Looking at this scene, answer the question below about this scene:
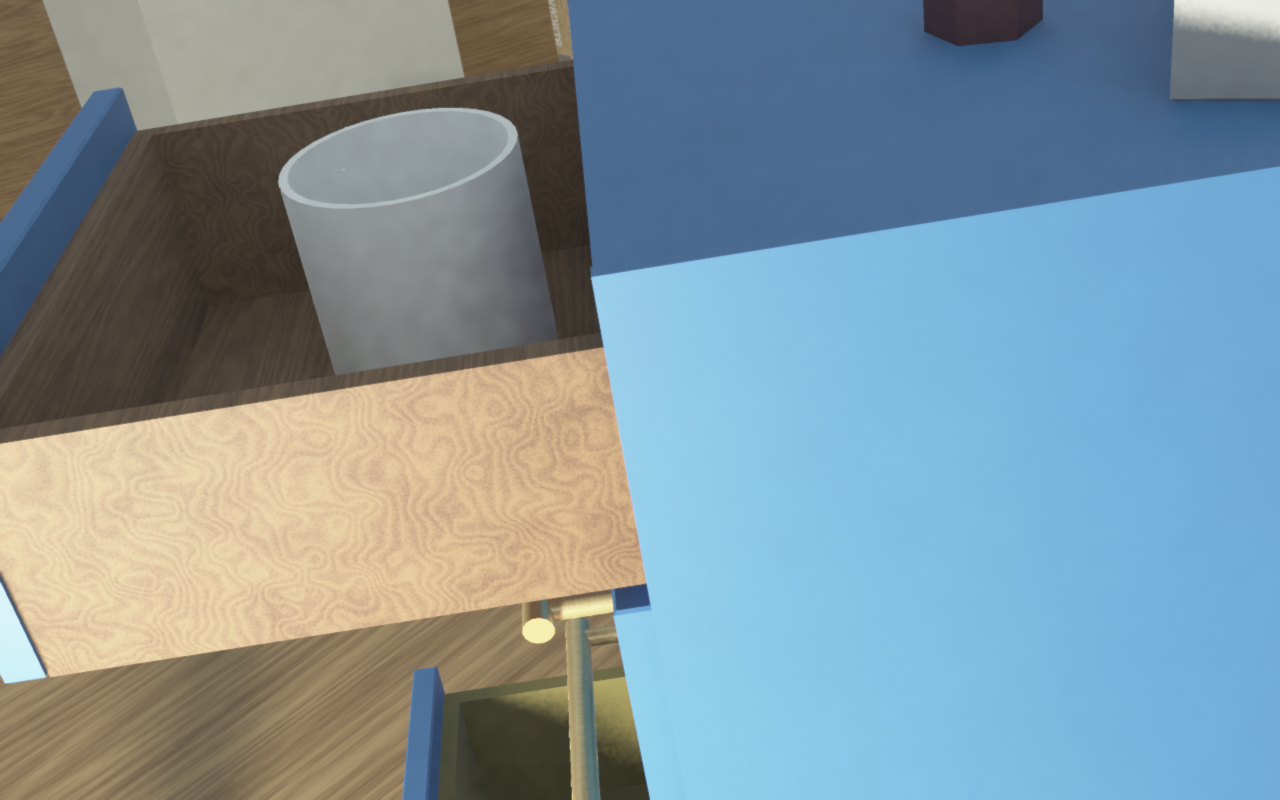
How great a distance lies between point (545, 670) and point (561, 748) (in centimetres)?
27.3

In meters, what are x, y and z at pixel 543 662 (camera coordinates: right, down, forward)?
(-0.068, 0.185, 1.040)

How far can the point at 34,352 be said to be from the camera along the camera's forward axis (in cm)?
43.4

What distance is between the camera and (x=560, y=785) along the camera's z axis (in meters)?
0.774

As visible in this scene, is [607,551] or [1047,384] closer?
[1047,384]

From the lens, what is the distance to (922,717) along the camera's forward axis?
44.7cm

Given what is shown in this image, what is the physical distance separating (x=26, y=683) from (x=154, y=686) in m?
0.107

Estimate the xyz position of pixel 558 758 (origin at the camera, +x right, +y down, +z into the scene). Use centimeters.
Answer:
(-4.2, 18.6, 76.4)

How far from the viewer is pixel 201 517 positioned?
1.321ft

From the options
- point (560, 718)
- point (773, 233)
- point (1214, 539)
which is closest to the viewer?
point (773, 233)

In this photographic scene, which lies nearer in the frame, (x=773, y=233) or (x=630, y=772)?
(x=773, y=233)

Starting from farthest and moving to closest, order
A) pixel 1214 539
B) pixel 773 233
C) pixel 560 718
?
1. pixel 560 718
2. pixel 1214 539
3. pixel 773 233

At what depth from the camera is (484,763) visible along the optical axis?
76.2cm

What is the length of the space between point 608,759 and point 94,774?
17.22 inches

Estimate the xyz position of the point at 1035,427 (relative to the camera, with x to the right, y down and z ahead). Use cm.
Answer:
(10.6, 0.7, 39.4)

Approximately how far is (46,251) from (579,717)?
0.276m

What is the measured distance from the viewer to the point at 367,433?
39.2 centimetres

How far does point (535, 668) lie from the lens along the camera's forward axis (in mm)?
1036

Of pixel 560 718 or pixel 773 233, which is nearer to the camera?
pixel 773 233

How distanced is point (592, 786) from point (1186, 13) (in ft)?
1.155

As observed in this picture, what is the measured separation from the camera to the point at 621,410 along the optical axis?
1.252 ft

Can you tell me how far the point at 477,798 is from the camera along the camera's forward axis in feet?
2.453

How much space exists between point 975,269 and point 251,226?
13.18 inches
